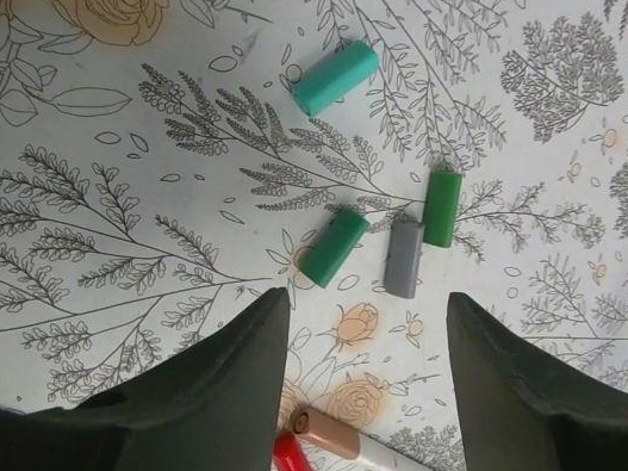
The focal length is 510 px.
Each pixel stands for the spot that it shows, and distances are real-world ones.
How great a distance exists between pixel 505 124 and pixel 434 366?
0.115m

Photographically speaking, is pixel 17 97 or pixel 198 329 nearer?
pixel 17 97

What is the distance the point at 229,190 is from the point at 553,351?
195mm

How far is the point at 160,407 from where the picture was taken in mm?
73

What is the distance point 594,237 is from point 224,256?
0.189 m

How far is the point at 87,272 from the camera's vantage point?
0.566ft

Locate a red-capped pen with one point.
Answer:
[293,468]

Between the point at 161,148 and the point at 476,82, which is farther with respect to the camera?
the point at 476,82

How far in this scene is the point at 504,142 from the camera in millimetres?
215

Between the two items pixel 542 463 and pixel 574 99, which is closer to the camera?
pixel 542 463

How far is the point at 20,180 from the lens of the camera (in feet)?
0.523

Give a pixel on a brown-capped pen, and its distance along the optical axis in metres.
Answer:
(327, 432), 0.212 metres

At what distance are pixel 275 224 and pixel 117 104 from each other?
2.51 inches

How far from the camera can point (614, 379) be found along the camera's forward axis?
0.956ft

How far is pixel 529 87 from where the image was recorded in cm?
21.2

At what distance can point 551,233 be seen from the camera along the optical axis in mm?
239

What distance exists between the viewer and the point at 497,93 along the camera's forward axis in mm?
207

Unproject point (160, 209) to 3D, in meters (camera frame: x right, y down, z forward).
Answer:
(-0.049, -0.009, 0.175)

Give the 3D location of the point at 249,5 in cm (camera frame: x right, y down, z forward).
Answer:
(-2.0, -7.3, 16.7)
